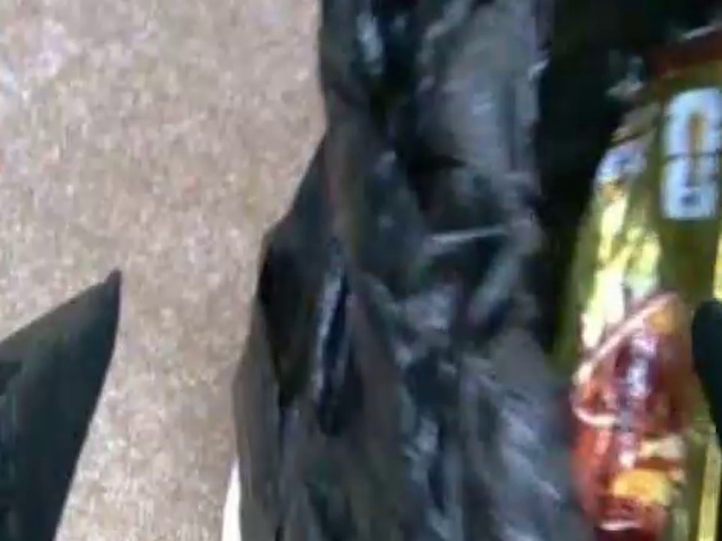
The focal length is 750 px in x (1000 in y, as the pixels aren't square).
* **estimated depth of the spot at (175, 19):** 16.6 inches
* **larger camera distance the dark-gold snack wrapper at (663, 324) or the spot at (147, 376):** the spot at (147, 376)
* **spatial distance the spot at (147, 376) to the dark-gold snack wrapper at (663, 324):** 9.1 inches
* **the spot at (101, 54) z-depth:** 15.6 inches
